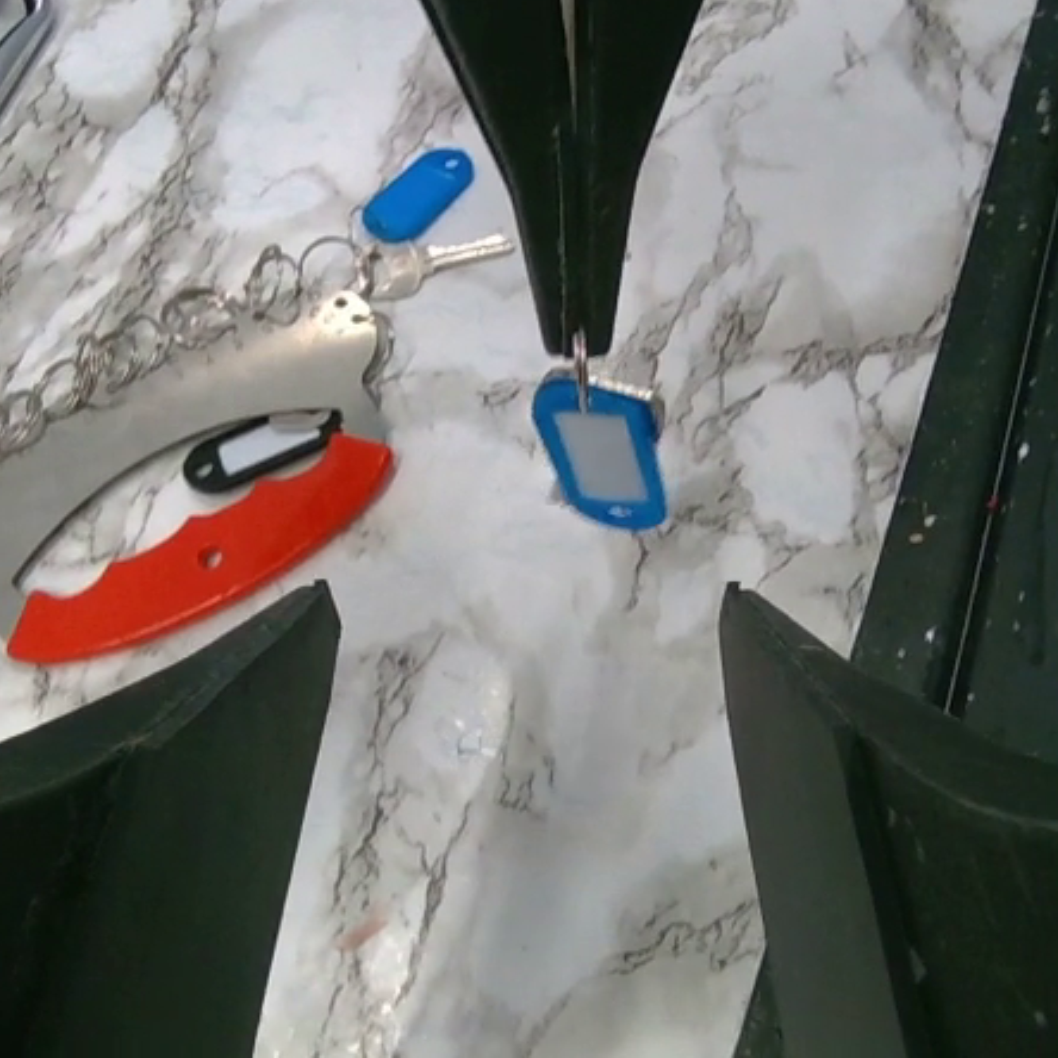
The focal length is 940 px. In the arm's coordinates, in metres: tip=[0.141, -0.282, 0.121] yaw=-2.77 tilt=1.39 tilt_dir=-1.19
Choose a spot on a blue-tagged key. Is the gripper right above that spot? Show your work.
Blue-tagged key: at (599, 453)
Going straight down, the gripper lands at: (560, 769)
Offset right in the image ≈ 0.012 m
Offset up in the image ≈ 0.039 m
Image right, in the arm's axes = (cos(yaw), sin(yaw)) = (cos(-2.77), sin(-2.77)) = (-0.932, -0.363)
Image up, in the arm's axes = (-sin(yaw), cos(yaw)) = (0.363, -0.932)
Move = offset right × image right + offset up × image up = 0.012 × (-0.932, -0.363) + 0.039 × (0.363, -0.932) = (0.003, -0.041) m
New position = tip + move = (0.141, -0.282) + (0.003, -0.041) = (0.144, -0.323) m
Length of the move = √(0.003² + (-0.041)²) = 0.041 m
Lined up (within 0.02 m)? 0.041 ≥ 0.02, so no
